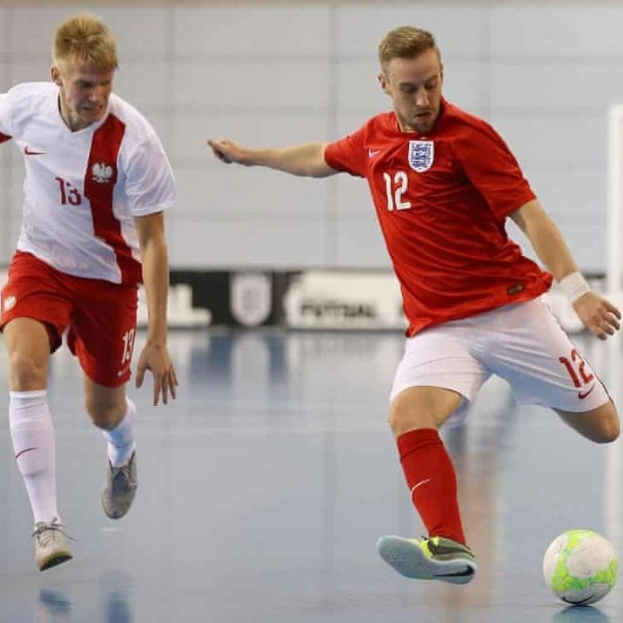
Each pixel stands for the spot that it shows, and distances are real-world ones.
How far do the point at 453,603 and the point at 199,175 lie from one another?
26967 millimetres

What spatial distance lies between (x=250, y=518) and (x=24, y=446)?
170cm

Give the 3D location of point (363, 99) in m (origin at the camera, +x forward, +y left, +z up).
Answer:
(34.28, -0.55, 2.25)

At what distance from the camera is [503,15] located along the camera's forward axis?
3372cm

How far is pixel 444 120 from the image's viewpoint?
27.1ft

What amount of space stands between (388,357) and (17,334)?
656 inches

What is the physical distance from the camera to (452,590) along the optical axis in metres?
8.30

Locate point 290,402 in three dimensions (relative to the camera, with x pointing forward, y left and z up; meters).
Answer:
(18.33, 0.12, -0.52)

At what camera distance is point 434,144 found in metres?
8.23

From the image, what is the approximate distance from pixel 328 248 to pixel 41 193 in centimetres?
2521

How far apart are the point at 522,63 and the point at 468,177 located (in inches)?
1018

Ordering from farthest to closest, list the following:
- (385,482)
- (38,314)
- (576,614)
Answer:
(385,482)
(38,314)
(576,614)

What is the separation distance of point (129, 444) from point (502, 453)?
359cm

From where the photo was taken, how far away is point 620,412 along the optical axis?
54.1ft

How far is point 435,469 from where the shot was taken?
7.98 metres

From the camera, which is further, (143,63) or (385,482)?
(143,63)

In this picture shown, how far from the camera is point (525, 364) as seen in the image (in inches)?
330

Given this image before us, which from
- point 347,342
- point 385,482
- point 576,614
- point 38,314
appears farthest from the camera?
point 347,342

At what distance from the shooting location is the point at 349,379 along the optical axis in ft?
70.5

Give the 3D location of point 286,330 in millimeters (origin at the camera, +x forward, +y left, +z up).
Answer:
(31828, 244, -184)

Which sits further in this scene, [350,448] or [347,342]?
[347,342]

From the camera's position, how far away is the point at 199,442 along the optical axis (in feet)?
48.1

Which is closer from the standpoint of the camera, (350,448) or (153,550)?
(153,550)
